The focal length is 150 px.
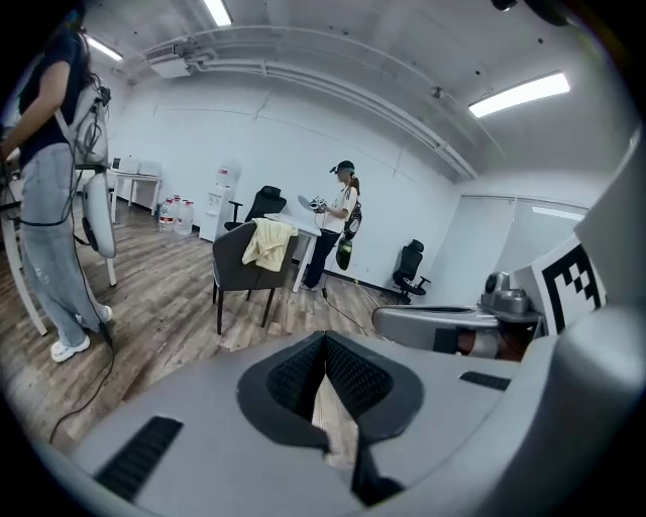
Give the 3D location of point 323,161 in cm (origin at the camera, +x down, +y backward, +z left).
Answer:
(-145.3, -205.3, -0.2)

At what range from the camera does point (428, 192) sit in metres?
2.29

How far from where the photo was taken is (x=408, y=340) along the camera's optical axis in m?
0.10

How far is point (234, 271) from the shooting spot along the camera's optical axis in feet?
2.15

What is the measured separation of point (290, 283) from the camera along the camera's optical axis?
1861 millimetres

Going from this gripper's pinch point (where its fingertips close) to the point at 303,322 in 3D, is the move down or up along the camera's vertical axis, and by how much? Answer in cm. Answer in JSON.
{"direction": "down", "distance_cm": 51.7}

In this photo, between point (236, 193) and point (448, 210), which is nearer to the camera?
point (236, 193)

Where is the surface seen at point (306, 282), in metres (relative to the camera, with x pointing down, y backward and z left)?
(0.298, -1.844, 0.209)

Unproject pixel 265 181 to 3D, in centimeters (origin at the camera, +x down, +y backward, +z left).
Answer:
(-115.6, -206.9, 86.2)

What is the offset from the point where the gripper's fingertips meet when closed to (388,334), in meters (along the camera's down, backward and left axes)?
(0.013, -0.008, -0.048)

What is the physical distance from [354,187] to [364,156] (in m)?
1.07

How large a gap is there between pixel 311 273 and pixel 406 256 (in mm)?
1769

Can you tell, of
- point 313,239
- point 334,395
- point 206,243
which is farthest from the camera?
point 206,243

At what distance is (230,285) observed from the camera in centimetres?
68.8

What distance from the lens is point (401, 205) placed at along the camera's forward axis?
2.32 m

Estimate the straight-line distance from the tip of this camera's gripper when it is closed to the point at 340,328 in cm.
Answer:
141.4

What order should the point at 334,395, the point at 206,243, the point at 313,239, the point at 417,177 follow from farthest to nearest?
the point at 417,177 → the point at 206,243 → the point at 313,239 → the point at 334,395

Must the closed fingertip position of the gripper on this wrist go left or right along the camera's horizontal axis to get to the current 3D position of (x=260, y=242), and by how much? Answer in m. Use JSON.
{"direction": "left", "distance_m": 0.254}

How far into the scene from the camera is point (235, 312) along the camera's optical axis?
1070 mm

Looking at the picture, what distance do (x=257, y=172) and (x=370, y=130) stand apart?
74.81 inches

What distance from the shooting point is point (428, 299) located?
2278mm

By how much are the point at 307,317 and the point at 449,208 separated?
10.428ft

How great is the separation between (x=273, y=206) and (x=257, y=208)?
0.23m

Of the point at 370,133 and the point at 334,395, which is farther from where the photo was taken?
the point at 370,133

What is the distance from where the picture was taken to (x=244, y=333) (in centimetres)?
93.0

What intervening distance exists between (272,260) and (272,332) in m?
0.69

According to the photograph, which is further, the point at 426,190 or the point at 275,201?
the point at 426,190
